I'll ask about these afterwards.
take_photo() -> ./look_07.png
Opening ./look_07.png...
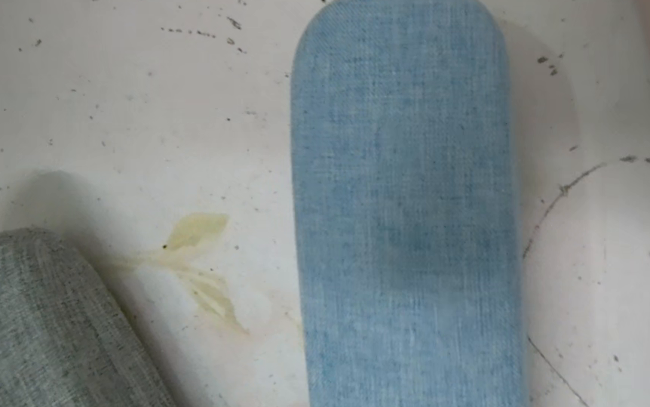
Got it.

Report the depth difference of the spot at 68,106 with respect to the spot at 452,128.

0.103 meters

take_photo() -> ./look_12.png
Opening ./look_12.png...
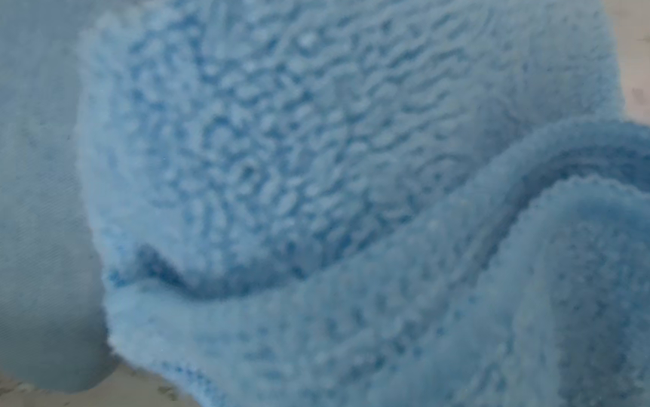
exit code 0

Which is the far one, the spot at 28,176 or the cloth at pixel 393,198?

The spot at 28,176

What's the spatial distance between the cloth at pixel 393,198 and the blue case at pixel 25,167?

0.177 meters

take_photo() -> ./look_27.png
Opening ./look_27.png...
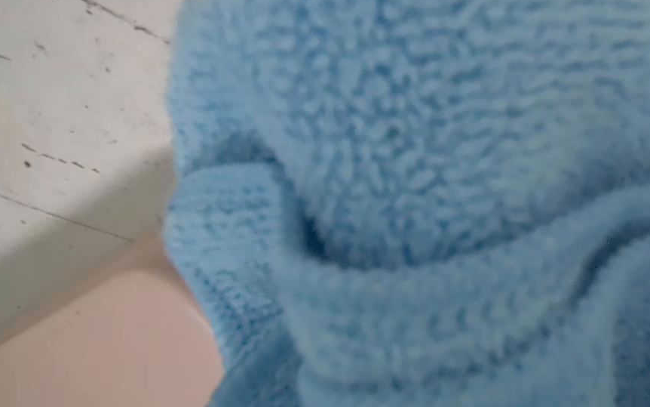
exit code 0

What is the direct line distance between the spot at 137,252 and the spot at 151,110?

0.041 meters

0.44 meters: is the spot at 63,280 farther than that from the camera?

No

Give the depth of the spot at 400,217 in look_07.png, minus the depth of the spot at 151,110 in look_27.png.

-0.027 meters

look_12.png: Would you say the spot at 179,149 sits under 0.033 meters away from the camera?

No

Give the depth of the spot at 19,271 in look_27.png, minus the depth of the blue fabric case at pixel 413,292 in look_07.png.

0.072 meters

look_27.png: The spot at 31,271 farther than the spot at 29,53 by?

0.041 meters

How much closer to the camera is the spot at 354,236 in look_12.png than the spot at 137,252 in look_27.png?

0.112 meters

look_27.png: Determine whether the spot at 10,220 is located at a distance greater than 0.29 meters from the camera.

No

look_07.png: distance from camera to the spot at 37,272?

0.203 meters

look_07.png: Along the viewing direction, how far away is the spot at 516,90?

0.143 meters

